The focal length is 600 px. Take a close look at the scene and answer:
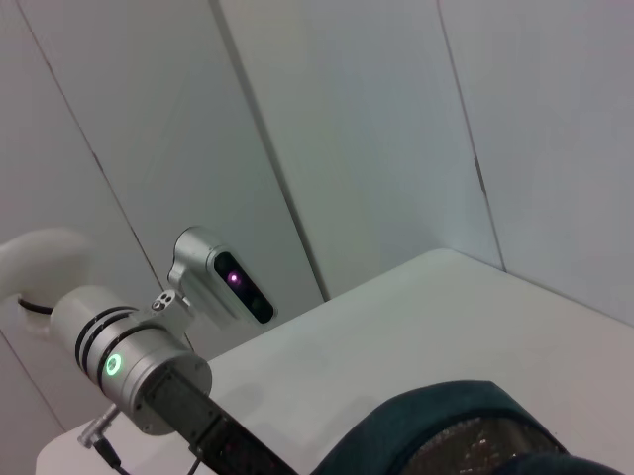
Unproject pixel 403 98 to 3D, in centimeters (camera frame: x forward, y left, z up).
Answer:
(71.9, -9.6, 16.9)

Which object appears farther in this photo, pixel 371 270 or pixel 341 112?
pixel 371 270

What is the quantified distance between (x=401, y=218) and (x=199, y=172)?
0.64 meters

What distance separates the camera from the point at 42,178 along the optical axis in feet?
4.23

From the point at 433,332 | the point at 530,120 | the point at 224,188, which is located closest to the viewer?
the point at 530,120

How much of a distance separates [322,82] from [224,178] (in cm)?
53.7

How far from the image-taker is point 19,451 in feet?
4.83

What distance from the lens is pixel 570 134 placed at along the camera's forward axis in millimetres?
509

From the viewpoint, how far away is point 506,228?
26.08 inches

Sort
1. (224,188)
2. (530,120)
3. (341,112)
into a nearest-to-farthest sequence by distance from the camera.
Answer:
1. (530,120)
2. (341,112)
3. (224,188)

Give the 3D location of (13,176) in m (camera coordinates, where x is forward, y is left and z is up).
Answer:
(1.270, 0.650, 0.132)

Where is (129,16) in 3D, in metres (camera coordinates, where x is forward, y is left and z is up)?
(1.225, 0.393, 0.452)

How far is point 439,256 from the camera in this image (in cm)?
81.2

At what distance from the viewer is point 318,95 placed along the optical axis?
0.96 m

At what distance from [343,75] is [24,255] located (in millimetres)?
526

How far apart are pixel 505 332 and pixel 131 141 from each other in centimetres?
97.4

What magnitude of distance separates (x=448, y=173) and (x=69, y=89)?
2.910 feet

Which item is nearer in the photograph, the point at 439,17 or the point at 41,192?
the point at 439,17

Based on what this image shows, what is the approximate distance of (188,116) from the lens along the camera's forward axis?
1325 mm

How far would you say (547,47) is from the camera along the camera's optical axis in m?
0.49

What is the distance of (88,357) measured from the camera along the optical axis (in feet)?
1.25

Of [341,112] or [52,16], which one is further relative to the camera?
[52,16]

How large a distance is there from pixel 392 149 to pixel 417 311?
23.2 cm
